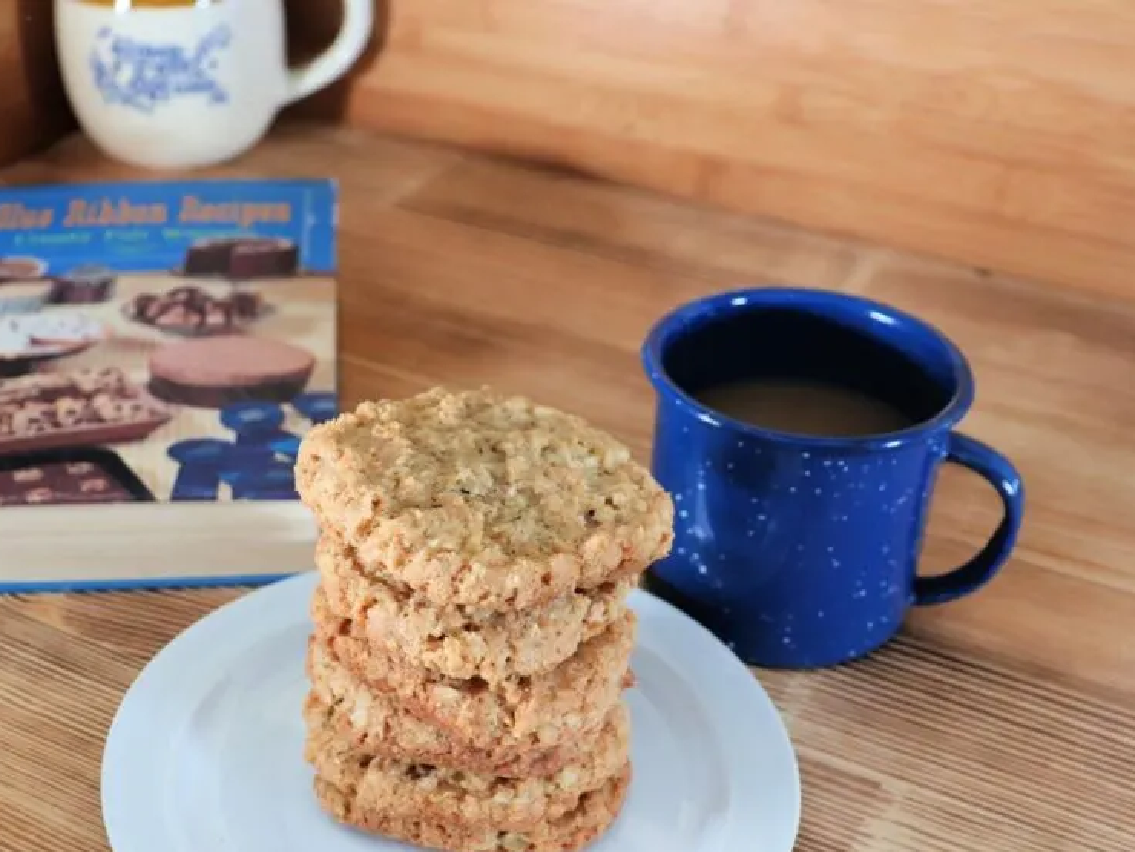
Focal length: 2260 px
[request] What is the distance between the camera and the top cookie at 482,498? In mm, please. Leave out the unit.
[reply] 524
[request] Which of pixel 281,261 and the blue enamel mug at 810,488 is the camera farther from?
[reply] pixel 281,261
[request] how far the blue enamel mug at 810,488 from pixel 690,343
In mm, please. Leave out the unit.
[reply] 63
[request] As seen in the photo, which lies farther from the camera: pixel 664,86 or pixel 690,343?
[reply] pixel 664,86
